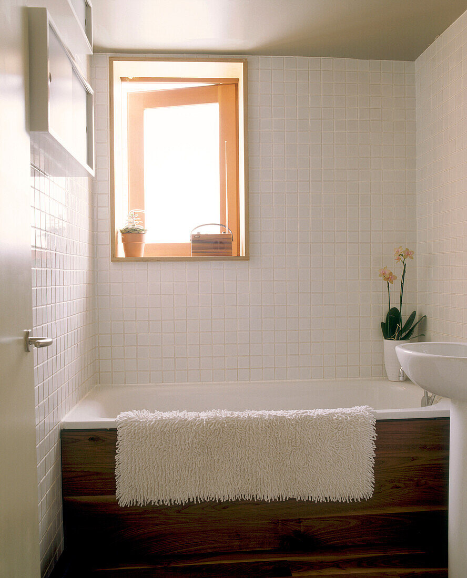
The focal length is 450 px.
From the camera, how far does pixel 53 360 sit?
172 cm

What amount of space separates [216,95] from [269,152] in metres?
0.57

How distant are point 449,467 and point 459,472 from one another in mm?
55

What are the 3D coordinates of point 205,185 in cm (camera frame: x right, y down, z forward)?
(-17, -64, 277)

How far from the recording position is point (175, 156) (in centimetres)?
276

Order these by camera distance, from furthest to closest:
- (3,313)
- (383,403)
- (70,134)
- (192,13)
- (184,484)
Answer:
1. (383,403)
2. (192,13)
3. (184,484)
4. (70,134)
5. (3,313)

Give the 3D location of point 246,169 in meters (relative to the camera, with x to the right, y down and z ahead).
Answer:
(0.07, -0.66, 2.49)

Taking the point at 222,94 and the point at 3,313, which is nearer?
the point at 3,313

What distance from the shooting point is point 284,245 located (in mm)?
2545

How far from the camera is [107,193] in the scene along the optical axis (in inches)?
97.1

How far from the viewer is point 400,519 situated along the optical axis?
1.82 m

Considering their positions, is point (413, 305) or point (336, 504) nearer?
point (336, 504)

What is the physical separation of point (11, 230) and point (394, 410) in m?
1.56

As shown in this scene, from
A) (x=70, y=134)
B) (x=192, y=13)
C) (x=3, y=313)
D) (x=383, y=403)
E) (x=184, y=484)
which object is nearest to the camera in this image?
(x=3, y=313)

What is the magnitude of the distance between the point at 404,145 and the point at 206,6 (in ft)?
4.34

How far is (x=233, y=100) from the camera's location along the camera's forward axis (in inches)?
108

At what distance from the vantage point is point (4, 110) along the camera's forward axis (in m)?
1.03

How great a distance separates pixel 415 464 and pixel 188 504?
3.06 ft

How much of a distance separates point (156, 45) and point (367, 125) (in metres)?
1.24

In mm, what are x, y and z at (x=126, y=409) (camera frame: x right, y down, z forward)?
(-566, 636, 2371)

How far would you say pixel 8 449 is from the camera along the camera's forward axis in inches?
40.9

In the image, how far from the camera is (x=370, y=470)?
1772 millimetres

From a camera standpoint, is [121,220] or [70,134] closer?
[70,134]
